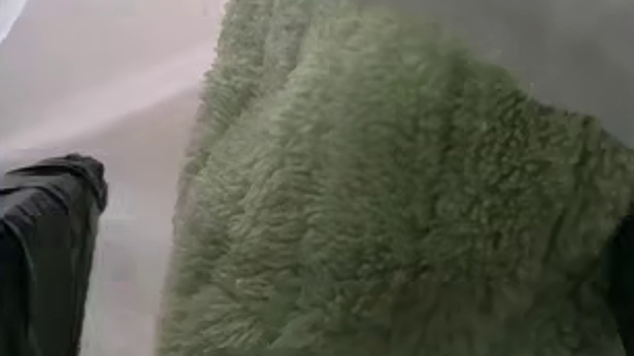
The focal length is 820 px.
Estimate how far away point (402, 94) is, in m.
0.083
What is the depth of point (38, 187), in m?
0.087
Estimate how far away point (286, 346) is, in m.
0.088
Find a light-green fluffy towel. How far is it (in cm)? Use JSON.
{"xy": [396, 224], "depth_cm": 8.3}
